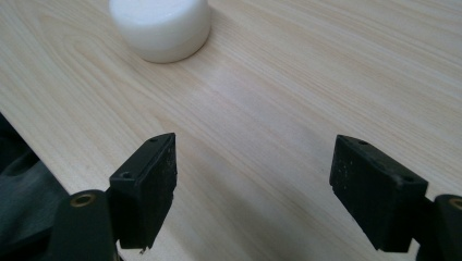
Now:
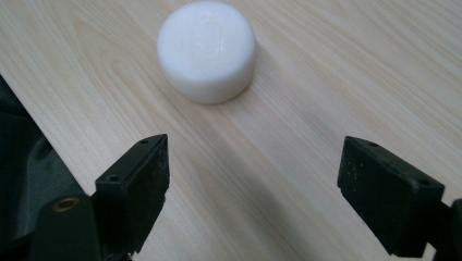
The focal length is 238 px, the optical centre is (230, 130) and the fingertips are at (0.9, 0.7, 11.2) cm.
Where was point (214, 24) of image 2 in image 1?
out of view
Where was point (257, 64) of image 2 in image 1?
[214, 24]
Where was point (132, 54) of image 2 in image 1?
[94, 34]
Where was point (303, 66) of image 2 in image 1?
[260, 20]
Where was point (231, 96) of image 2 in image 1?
[190, 52]
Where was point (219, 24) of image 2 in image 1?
out of view
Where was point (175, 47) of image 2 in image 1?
[125, 0]
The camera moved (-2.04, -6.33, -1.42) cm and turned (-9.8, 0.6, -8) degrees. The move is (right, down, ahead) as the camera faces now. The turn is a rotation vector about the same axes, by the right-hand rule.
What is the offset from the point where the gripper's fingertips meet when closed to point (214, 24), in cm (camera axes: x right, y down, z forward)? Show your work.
Same point in image 1: out of view, so can't triangulate
Depth by eye ≈ 15.1 cm
Right of the camera = (x - centre x) × depth / focal length = (214 - 230) × 15.1 / 238 = -1.0 cm
Down from the camera = (y - centre y) × depth / focal length = (24 - 130) × 15.1 / 238 = -6.7 cm
Offset = (right, down, depth) - fingertips = (-1.0, -6.7, 15.1) - (0.9, 0.7, 11.2) = (-1.9, -7.4, 3.9) cm
Would the fingertips close on that exact spot? no
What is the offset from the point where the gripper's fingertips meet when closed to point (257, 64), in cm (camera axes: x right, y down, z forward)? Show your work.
Same point in image 1: (214, 24)
Lens distortion: small
Corrected for the turn = (214, 24) rotated by (9.8, -0.6, 8) degrees = (229, -31)
Shift in y = -31 - 64 = -95 px
Pixels from centre = -31 - 130 = -161 px
Depth = (focal length × move down - pixels from centre × move ahead) / shift = (238 × (-6.33) - (-161) × (-1.42)) / (-95) = (-1506.54 - 228.62) / (-95) = -1735.16 / (-95) = 18.3 cm
Right of the camera = (x - centre x) × depth / focal length = (257 - 230) × 18.3 / 238 = 2.1 cm
Down from the camera = (y - centre y) × depth / focal length = (64 - 130) × 18.3 / 238 = -5.1 cm
Offset = (right, down, depth) - fingertips = (2.1, -5.1, 18.3) - (0.9, 0.7, 11.2) = (1.2, -5.8, 7.1) cm
Would the fingertips close on that exact spot? no
